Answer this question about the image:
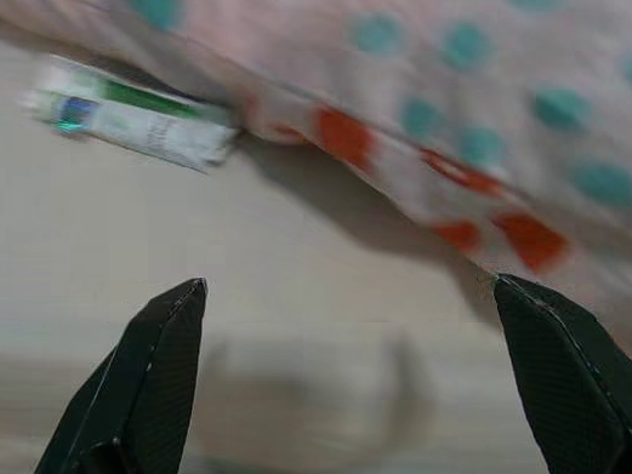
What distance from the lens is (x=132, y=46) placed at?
0.26 m

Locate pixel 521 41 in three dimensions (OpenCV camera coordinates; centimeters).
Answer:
(5.7, -5.4, 13.4)

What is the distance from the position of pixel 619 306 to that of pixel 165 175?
214 mm

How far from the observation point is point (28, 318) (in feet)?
0.77

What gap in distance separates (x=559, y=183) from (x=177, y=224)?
0.577ft

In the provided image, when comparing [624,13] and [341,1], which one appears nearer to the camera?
[624,13]

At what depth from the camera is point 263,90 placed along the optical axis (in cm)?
20.8

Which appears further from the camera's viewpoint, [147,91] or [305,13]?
[147,91]

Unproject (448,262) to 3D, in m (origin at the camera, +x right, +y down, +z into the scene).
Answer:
(0.059, 0.011, 0.222)

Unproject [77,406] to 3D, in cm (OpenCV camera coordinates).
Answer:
(-3.6, 2.5, 7.3)

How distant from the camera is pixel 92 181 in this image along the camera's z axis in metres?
0.27

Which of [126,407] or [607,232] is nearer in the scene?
[126,407]

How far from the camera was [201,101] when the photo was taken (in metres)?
0.27

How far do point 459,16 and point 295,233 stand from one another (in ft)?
0.41

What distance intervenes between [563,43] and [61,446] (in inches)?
5.61

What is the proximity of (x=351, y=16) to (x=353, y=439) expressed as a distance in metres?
0.19

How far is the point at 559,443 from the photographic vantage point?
0.09 m

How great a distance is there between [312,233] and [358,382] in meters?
0.07

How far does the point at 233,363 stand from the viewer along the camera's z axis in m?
0.23

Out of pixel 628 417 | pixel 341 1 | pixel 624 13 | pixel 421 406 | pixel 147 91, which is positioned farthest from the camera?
pixel 147 91

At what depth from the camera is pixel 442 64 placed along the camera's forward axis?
0.490 ft

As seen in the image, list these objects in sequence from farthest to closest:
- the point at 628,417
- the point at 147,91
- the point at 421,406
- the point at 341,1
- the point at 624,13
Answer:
the point at 147,91, the point at 421,406, the point at 341,1, the point at 624,13, the point at 628,417

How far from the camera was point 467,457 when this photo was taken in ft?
0.77
